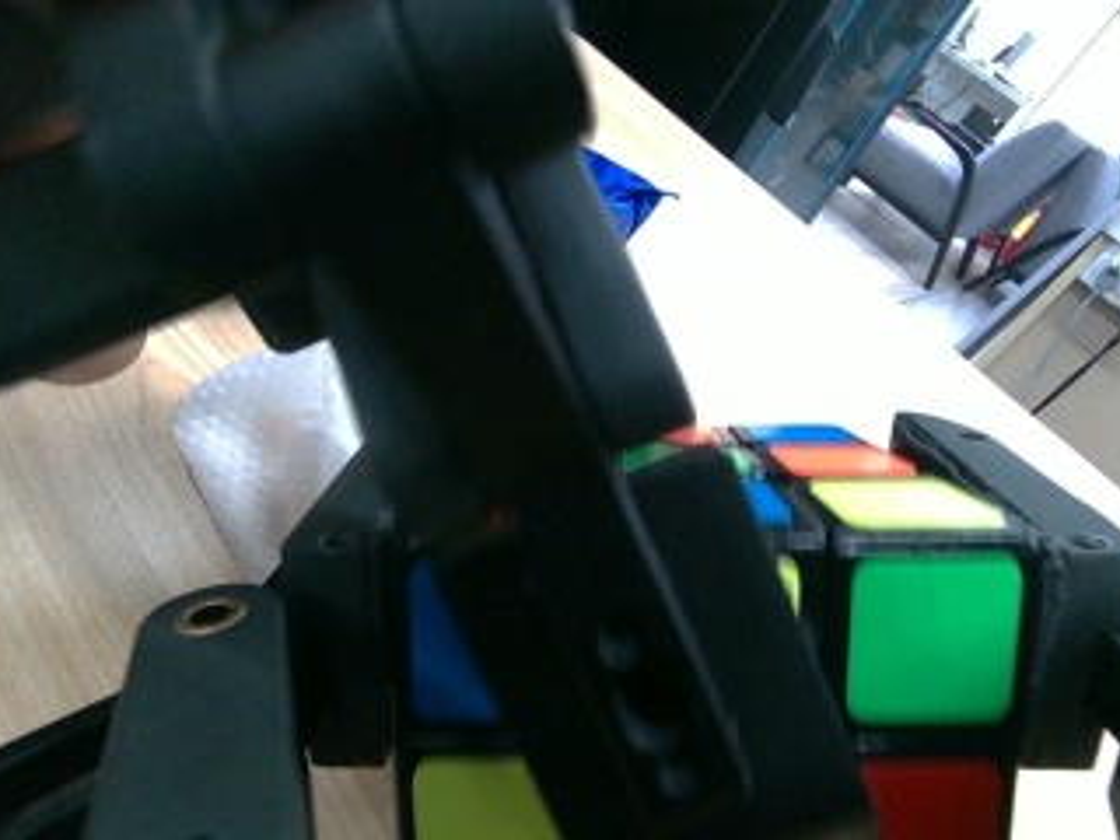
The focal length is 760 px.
**What's the spatial distance between the wipe @ (257,435) and the cube @ (901,596)? Reply in plain English.**
The straight-line distance between the wipe and the cube is 16.3 centimeters.

**Does the cube stretch wider than 3 centimeters? (Y/N)**
N

**As seen in the photo, which lies farther from the camera: the cube or the packet? Reply in plain English.**
Ranking the cube and the packet by depth, the farther comes out as the packet.

